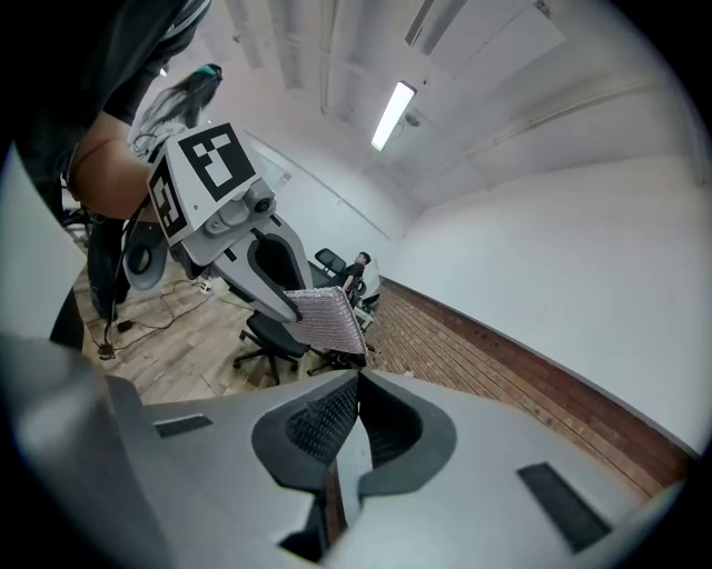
[request] Is point (398, 236) farther from the camera than point (437, 216), or is it the other way around? Reply in plain English.
[reply] From the camera's viewpoint, the farther of point (398, 236) and point (437, 216) is point (398, 236).
[request] Is point (234, 253) at a shallower depth than point (500, 225)?
[reply] yes
[request] Let me know the depth of point (399, 289). Reply in plain English.
[reply] The range from the camera to point (399, 289) is 2.54 meters.
